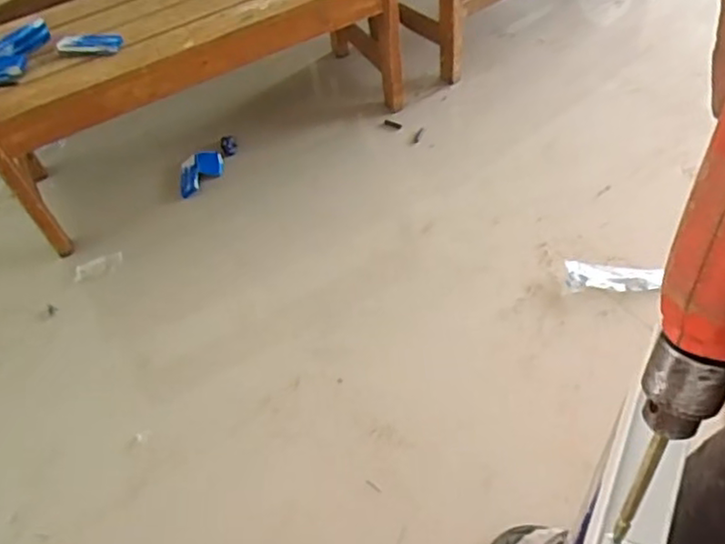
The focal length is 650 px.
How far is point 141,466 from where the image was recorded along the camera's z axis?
126.4 cm

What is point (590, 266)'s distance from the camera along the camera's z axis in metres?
1.415

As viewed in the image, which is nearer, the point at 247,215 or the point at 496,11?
the point at 247,215

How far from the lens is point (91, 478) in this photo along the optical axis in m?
1.282

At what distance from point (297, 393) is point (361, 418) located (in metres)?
0.155

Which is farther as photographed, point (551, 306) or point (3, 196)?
point (3, 196)

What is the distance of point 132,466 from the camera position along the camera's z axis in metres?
1.270

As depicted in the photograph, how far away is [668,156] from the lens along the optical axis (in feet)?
5.391

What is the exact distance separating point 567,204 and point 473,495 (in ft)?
2.490

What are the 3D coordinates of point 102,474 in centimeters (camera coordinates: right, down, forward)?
(-51.4, 40.0, 128.4)

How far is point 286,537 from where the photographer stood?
1.158 meters

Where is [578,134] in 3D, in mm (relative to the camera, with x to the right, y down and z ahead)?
(587, -373, 1763)

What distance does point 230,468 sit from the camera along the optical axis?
1229mm

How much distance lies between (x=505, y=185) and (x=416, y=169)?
0.237 meters

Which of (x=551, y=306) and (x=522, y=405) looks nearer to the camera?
(x=522, y=405)

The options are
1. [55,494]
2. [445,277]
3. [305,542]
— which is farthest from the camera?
[445,277]

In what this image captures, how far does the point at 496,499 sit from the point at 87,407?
932 millimetres

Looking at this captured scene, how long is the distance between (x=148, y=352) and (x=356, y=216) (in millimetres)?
632

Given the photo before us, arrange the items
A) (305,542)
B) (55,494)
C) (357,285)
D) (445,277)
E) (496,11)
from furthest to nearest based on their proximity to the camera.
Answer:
(496,11)
(357,285)
(445,277)
(55,494)
(305,542)

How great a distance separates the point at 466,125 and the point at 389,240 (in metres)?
0.407

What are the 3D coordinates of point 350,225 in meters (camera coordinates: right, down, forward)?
(-0.031, -0.125, 1.732)

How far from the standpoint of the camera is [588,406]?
4.005 ft

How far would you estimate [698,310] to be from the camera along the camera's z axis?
0.249 meters
